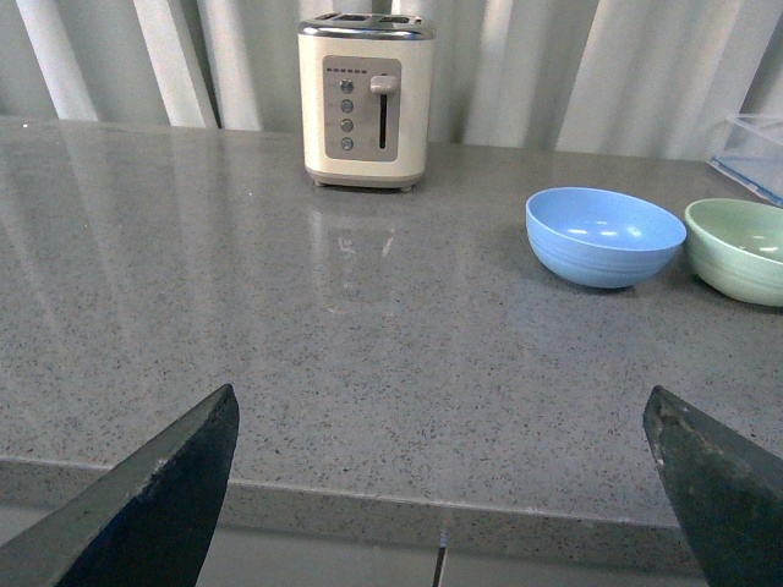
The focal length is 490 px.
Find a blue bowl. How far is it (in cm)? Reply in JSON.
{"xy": [607, 223], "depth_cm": 47.7}
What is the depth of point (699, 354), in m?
0.35
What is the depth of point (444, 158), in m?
0.75
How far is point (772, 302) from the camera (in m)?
0.40
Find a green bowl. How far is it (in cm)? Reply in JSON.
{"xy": [722, 263], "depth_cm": 39.6}
